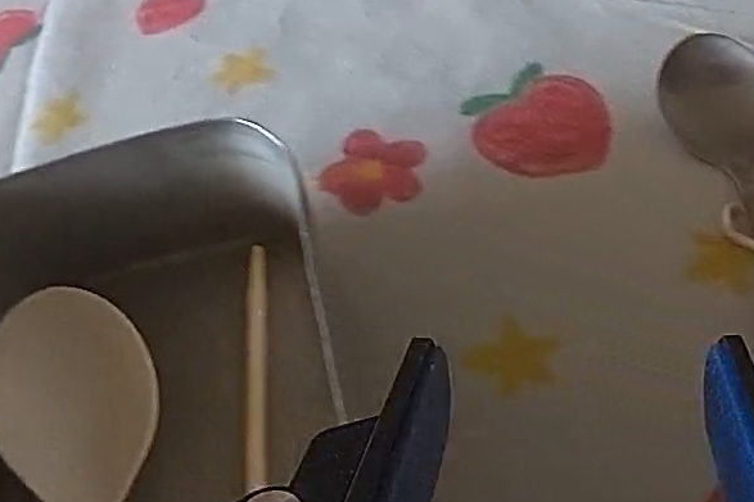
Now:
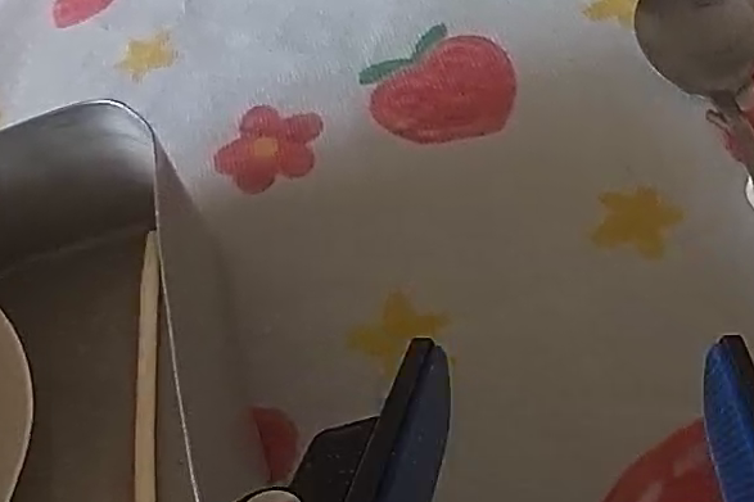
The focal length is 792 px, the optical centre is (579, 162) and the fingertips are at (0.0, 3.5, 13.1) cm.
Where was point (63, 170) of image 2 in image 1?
[190, 183]
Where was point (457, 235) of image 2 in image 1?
[562, 265]
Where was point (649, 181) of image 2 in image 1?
[737, 223]
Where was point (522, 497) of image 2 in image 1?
out of view
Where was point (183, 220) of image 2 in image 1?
[320, 241]
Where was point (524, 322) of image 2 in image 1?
[626, 348]
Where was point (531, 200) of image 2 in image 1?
[629, 236]
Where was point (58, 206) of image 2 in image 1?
[181, 217]
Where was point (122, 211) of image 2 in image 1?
[237, 225]
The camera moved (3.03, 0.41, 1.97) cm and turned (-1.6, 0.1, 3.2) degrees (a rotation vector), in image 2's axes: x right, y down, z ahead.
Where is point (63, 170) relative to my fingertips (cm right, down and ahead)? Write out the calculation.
In image 1: (190, 183)
Lens distortion: too large to triangulate
Estimated depth ≈ 18.5 cm
Right of the camera ≈ -14.2 cm
Down from the camera ≈ 0.2 cm
From the fingertips = (right, down, depth) − fingertips = (-14.2, 0.2, 18.5) − (0.0, 3.5, 13.1) = (-14.2, -3.3, 5.4) cm
If I closed now, would that point be between the fingertips? no
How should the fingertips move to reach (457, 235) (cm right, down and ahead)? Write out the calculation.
In image 1: (562, 265)
Lens distortion: small
Corrected for the turn = (562, 265) rotated by (1.6, -0.1, -3.2) degrees = (566, 243)
Shift in x = 566 − 457 = 109 px
Pixels from centre = 566 − 579 = -13 px
Depth = (focal length × move right − pixels from centre × move ahead) ÷ shift = (792 × 3.03 − (-13) × 1.97) ÷ 109 = (2399.76 − (-25.61)) ÷ 109 = 2425.37 ÷ 109 = 22.3 cm
Right of the camera = (x − centre x) × depth ÷ focal length = (457 − 579) × 22.3 ÷ 792 = -3.4 cm
Down from the camera = (y − centre y) × depth ÷ focal length = (235 − 162) × 22.3 ÷ 792 = 2.1 cm
From the fingertips = (right, down, depth) − fingertips = (-3.4, 2.1, 22.3) − (0.0, 3.5, 13.1) = (-3.4, -1.4, 9.2) cm
If I closed now, would that point be between the fingertips? no
